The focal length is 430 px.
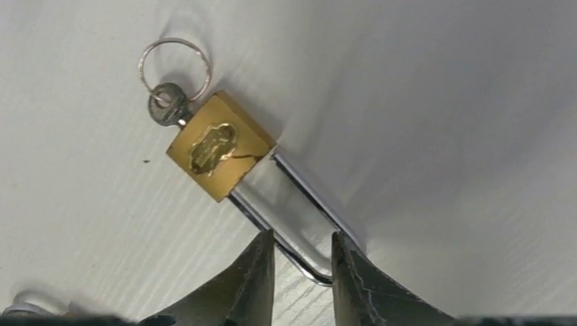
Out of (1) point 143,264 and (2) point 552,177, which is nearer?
(2) point 552,177

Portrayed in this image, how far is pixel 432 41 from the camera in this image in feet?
0.432

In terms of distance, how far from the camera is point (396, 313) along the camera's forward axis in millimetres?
77

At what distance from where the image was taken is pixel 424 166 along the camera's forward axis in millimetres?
142

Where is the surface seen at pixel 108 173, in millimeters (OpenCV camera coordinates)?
(-70, 4, 172)

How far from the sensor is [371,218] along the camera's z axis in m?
0.152

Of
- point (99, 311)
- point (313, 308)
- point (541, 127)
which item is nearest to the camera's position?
point (541, 127)

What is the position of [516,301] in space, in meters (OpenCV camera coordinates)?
(0.082, 0.050, 0.147)

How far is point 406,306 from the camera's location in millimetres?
82

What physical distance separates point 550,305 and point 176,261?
5.61 inches

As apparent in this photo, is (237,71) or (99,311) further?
(99,311)

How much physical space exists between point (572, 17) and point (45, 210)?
8.01 inches

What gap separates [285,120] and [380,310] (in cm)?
8.4

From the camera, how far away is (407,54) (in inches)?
5.29

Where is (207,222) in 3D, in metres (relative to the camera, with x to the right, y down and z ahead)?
(-0.031, 0.023, 0.168)

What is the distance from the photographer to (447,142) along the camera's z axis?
0.138 metres

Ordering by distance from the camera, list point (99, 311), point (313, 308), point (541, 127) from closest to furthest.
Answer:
point (541, 127) < point (313, 308) < point (99, 311)

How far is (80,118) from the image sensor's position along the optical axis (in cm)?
16.7

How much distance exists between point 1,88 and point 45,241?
0.215 ft

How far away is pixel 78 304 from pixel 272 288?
0.114 metres

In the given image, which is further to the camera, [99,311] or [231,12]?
[99,311]

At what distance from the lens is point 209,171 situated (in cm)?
14.8

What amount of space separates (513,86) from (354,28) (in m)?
0.051
